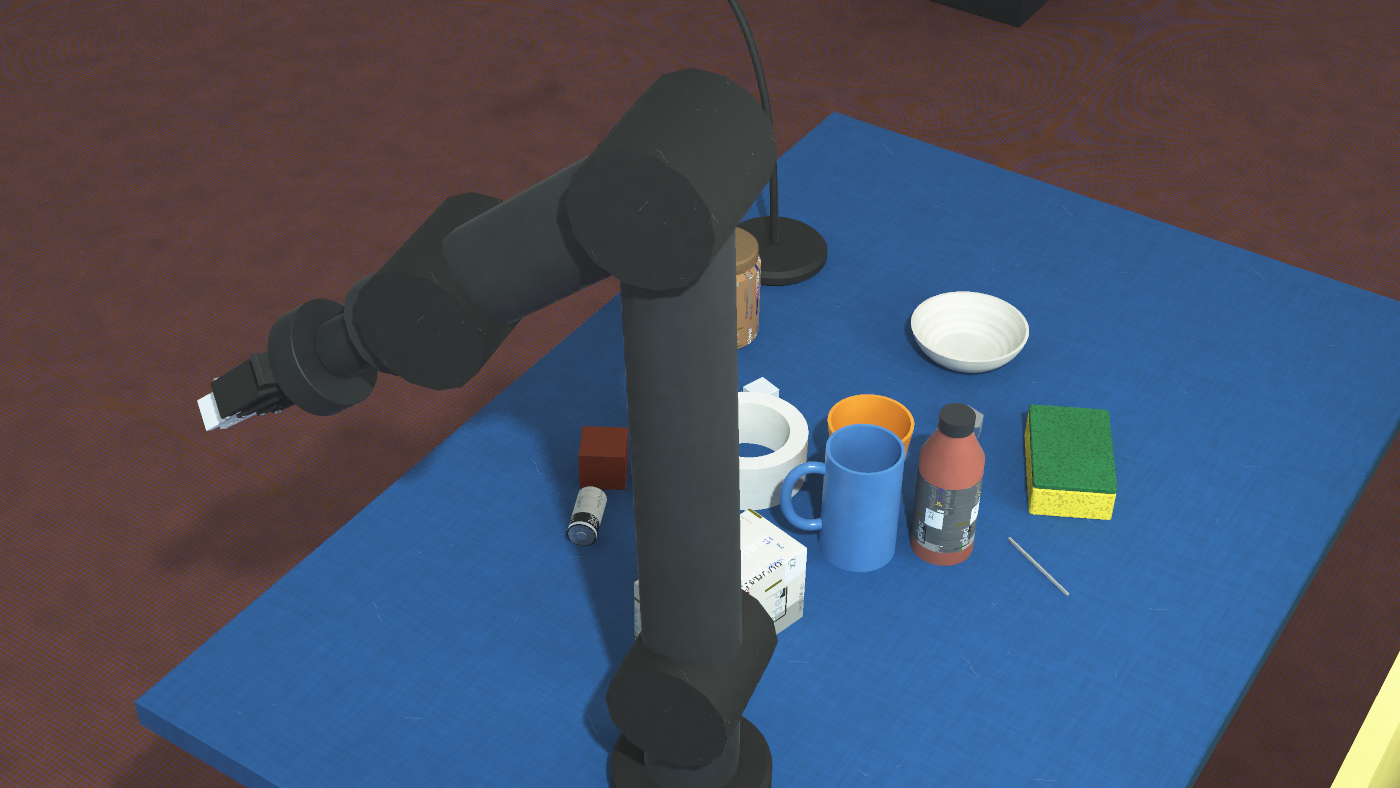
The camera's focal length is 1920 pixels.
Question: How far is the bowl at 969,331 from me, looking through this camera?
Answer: 1.91m

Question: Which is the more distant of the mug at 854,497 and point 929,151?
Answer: point 929,151

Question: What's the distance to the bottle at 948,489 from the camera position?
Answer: 1.60m

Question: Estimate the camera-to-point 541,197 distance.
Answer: 1.16m

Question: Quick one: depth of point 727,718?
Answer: 1.33m

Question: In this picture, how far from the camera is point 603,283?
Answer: 3.37m

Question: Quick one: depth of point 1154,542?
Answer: 1.68m

